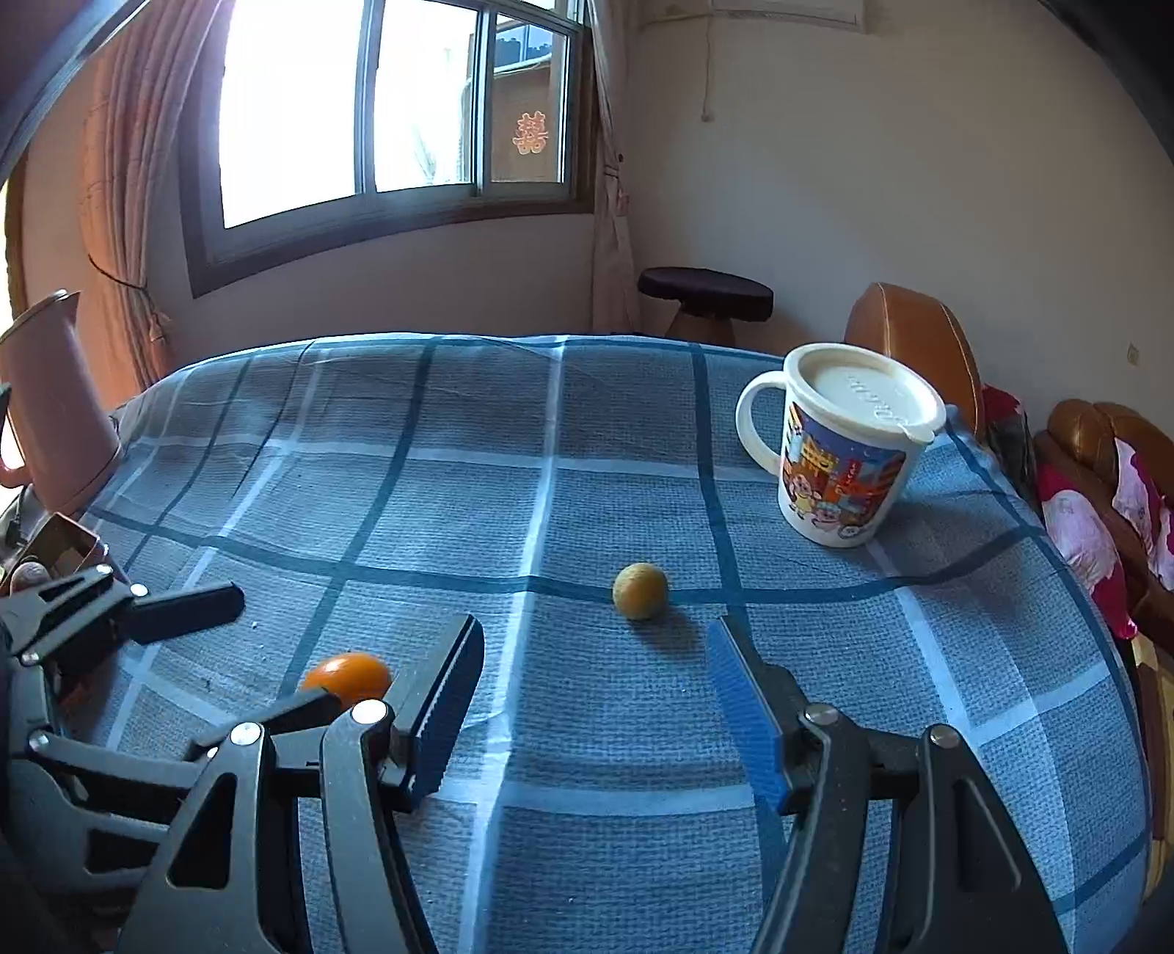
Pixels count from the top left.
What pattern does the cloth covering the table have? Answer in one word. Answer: Checked
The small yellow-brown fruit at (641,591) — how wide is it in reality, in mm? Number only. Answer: 26
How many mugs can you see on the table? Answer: Just one
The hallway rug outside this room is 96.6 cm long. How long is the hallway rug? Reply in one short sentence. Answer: The hallway rug is 96.6 cm long.
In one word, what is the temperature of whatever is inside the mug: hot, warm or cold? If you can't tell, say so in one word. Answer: Unknown
